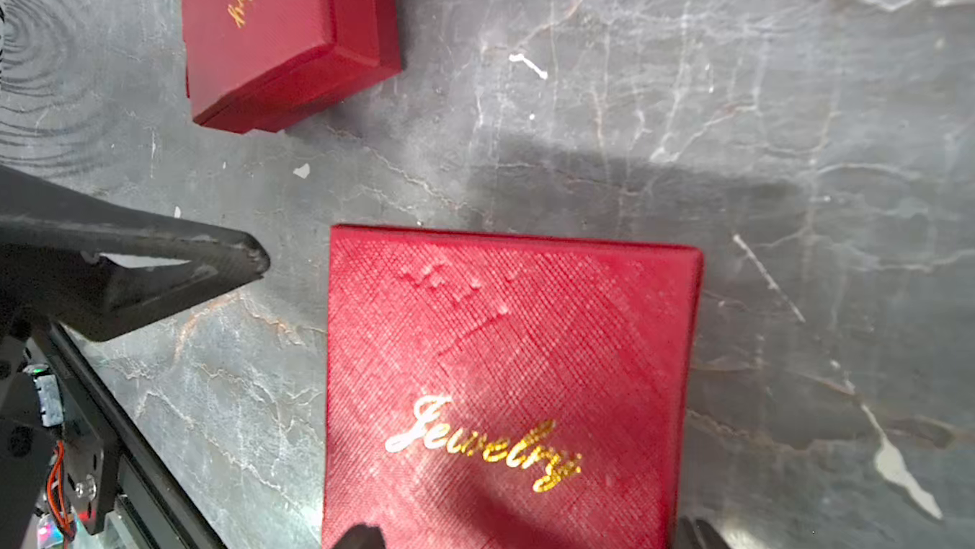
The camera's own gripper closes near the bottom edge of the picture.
planar end effector move to the lid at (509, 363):
Left: 0 inches / up: 1 inch
measured depth of the lid:
4 inches
